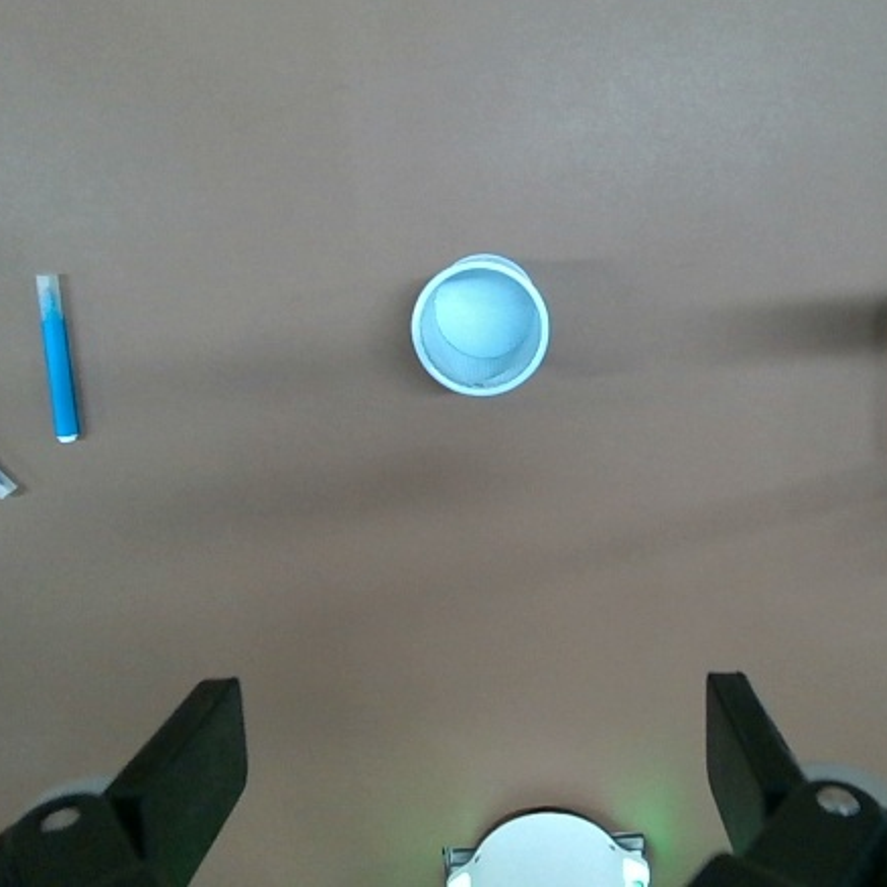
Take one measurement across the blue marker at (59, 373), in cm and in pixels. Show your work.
Real span ≈ 12.9 cm
Edges: (48, 275), (68, 441)
Apparent span = √((68 - 48)² + (441 - 275)²) = 167 px
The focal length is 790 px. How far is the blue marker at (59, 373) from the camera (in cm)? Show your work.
Distance from the camera = focal length × real span / apparent span = 790 × 12.9 / 167 = 61.0 cm
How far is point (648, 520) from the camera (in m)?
0.65
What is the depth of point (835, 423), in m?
0.63
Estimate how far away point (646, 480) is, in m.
0.64
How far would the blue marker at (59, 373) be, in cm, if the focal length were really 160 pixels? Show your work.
Distance from the camera = focal length × real span / apparent span = 160 × 12.9 / 167 = 12.4 cm
